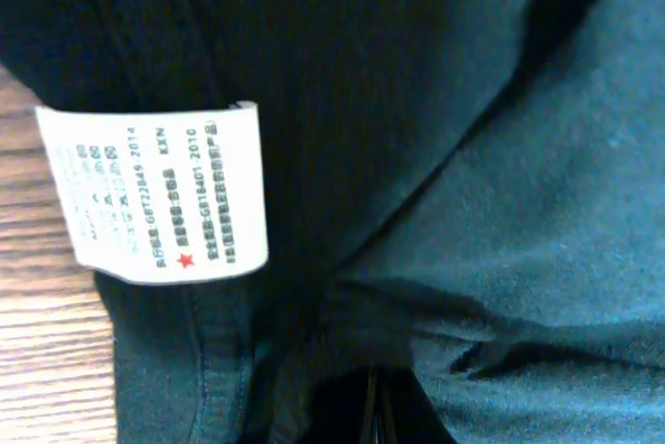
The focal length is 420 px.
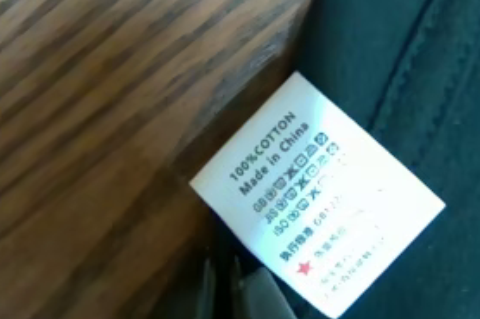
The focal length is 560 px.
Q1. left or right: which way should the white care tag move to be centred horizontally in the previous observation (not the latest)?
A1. right

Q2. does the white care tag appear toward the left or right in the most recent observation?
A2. right

